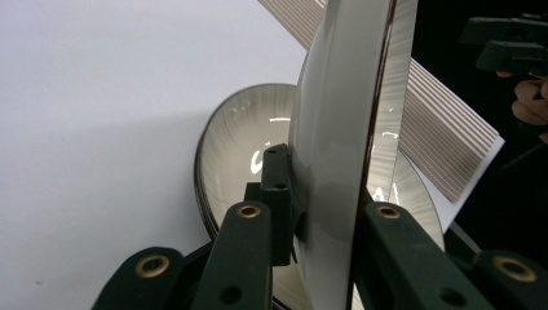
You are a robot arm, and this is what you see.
- Is it point <115, 76> or point <199, 238> that's farther from the camera?
= point <115, 76>
- Estimate the extra distance from the camera to point <384, 173> compared with point <383, 31>. Report lengths in centimetres. Number only.
= 13.7
- Estimate the camera's range to point <160, 133>. Report lengths in centimetres. Number only.
= 19.7
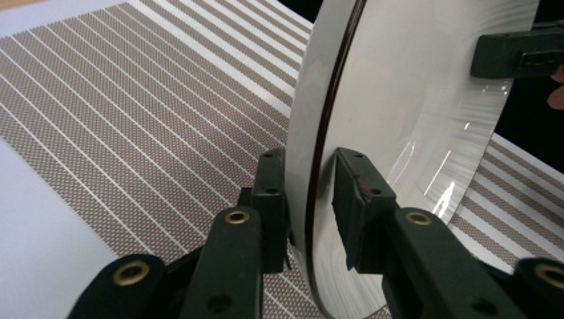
- Is it point <113, 52> or point <93, 231> that's farther from the camera?
= point <113, 52>
- Estimate the camera's range to point <270, 122>. Report lengths in centimetres. Number only.
= 22.7
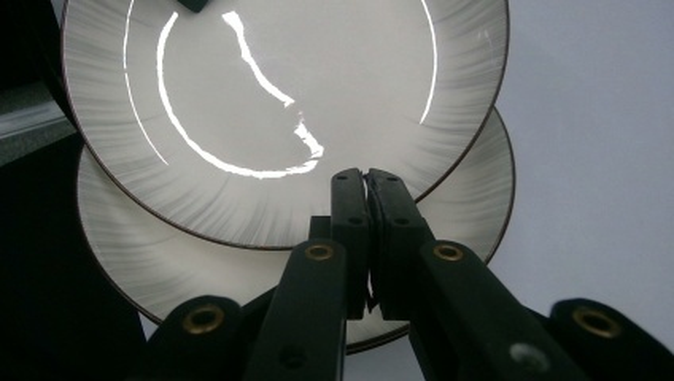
- Is it point <302, 99> or point <142, 199> that's farther from the camera?
= point <302, 99>
- Estimate the camera's range to point <107, 24>. Report lengths in centimetres. Number only.
= 14.9
